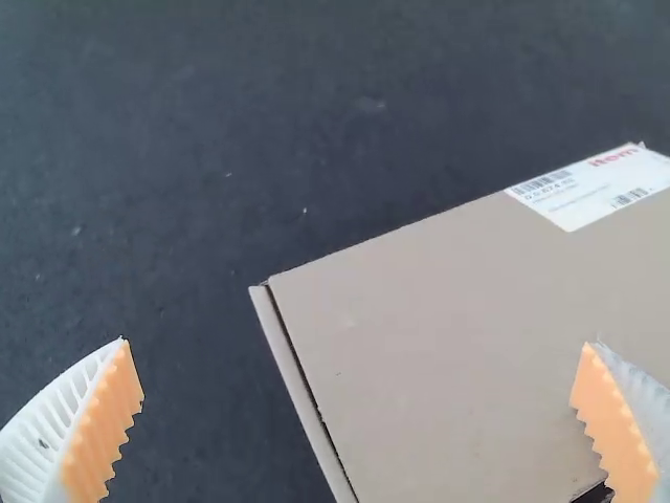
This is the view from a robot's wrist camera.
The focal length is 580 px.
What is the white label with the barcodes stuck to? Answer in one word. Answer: Box
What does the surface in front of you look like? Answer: It is a dark, nearly black surface with a few small light specks on it.
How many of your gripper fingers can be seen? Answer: Two fingers
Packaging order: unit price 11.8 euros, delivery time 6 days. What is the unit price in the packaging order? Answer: The unit price is 11.8 euros.
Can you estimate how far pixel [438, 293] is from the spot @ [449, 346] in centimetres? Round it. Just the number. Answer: 2
